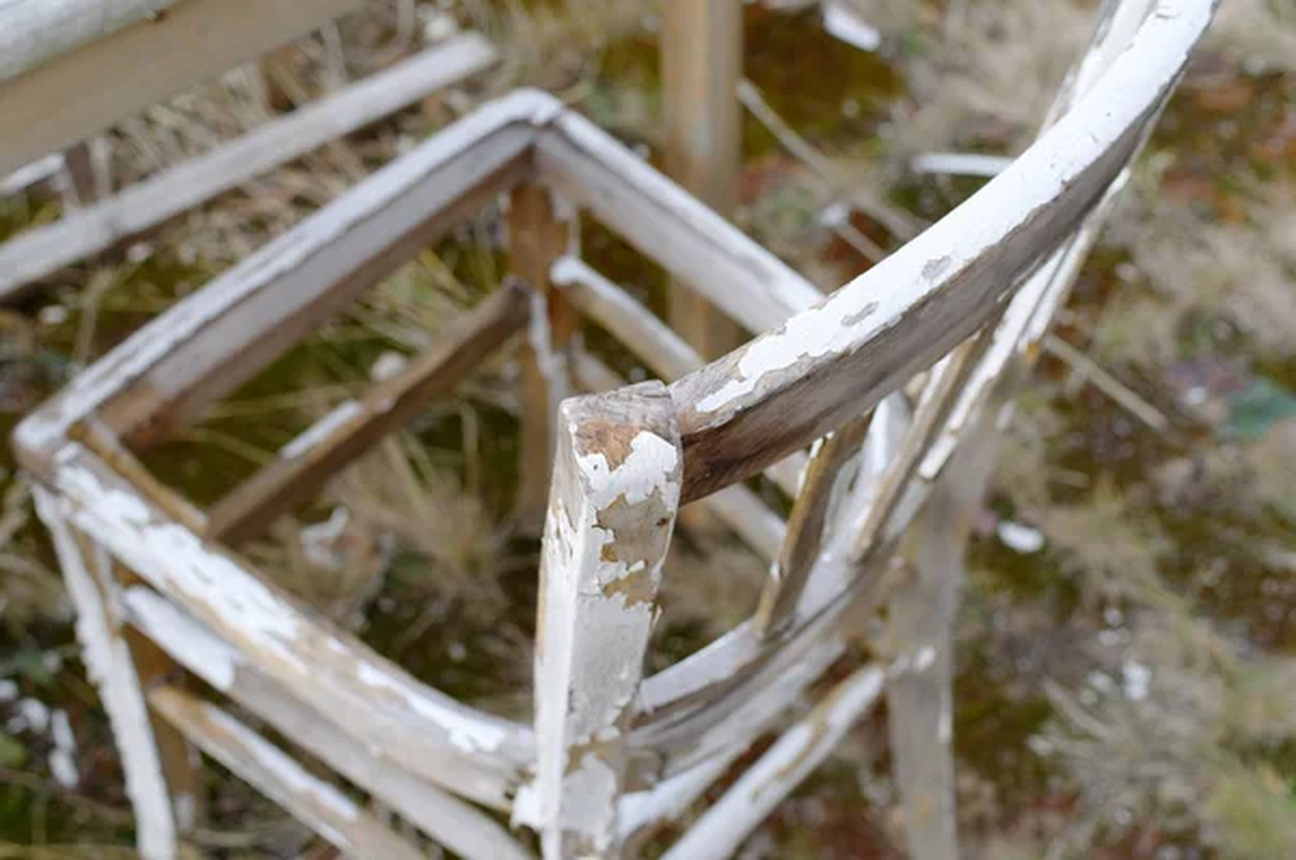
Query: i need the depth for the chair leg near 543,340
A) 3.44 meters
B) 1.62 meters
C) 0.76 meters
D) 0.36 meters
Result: B
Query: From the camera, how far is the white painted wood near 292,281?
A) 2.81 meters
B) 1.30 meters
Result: B
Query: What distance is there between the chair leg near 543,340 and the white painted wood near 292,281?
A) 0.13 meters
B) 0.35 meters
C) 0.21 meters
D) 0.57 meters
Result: B
